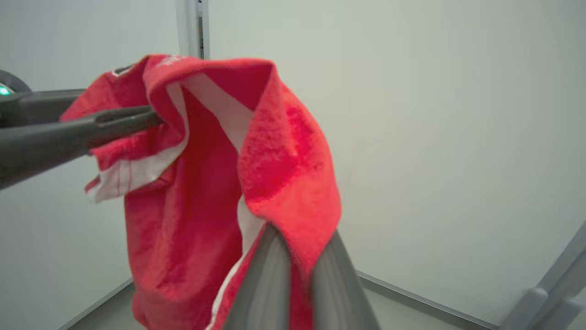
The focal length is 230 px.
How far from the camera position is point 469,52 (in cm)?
40.7

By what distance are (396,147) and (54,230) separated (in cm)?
73.6

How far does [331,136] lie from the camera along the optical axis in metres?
0.586

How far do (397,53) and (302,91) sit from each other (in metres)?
0.227

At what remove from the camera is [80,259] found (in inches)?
18.43

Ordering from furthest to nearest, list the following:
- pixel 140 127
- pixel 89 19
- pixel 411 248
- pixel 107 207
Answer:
pixel 411 248, pixel 107 207, pixel 89 19, pixel 140 127

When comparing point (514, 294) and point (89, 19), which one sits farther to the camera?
point (514, 294)

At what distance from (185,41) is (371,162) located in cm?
55.5

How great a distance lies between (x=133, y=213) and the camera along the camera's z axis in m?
0.166

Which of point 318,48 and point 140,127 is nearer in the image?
point 140,127

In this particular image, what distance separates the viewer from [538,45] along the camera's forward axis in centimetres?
36.1

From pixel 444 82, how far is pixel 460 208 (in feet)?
0.931

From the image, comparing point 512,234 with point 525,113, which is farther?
point 512,234

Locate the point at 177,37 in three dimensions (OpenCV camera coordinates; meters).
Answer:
(-0.275, -0.304, 0.528)

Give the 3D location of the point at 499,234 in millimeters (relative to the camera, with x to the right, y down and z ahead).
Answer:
(462, 158, 484)

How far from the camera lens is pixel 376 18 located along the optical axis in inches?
17.65

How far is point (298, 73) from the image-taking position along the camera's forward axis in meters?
0.563

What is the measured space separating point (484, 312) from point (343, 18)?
0.799m

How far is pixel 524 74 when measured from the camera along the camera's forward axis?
0.384 m

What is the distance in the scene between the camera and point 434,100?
0.460 m

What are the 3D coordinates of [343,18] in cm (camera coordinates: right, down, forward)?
(10.8, -31.2, 47.2)

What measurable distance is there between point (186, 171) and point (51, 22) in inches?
16.88

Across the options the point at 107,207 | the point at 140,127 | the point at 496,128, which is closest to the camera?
the point at 140,127
